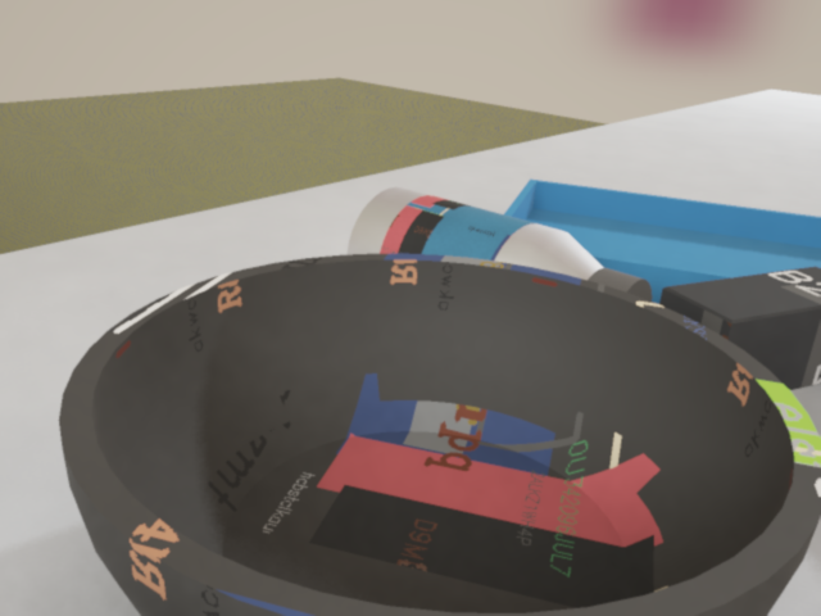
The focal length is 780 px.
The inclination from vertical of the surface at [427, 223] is 54°.
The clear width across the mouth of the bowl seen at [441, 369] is 13 cm.
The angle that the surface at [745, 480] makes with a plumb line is 17°.
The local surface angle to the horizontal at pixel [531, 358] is 65°.
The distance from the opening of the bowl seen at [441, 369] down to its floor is 4 cm.
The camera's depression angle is 23°.
